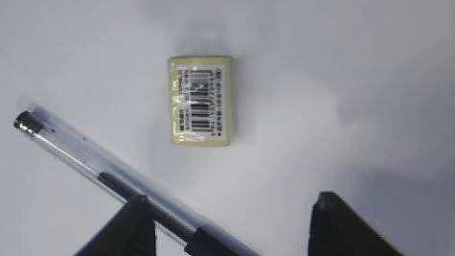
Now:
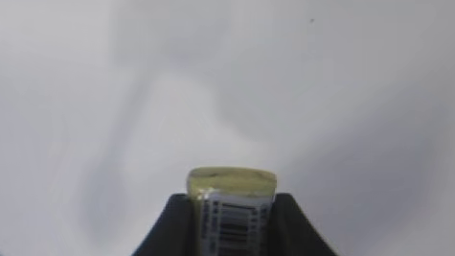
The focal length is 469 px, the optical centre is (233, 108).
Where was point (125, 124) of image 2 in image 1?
out of view
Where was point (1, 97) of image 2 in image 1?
out of view
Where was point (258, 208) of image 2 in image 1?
moved
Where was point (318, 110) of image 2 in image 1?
out of view
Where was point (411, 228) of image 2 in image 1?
out of view
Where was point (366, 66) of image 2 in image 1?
out of view
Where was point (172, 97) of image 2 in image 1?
out of view
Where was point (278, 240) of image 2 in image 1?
on the gripper
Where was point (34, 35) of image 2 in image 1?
out of view
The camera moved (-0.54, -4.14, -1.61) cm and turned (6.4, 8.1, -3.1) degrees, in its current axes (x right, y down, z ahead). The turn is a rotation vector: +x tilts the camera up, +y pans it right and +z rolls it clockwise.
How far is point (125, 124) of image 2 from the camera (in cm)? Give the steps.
Match in image 1: out of view, so can't triangulate
Depth by eye ≈ 18.7 cm
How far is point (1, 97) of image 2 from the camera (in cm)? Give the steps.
Match in image 1: out of view, so can't triangulate
Depth by eye ≈ 19.1 cm
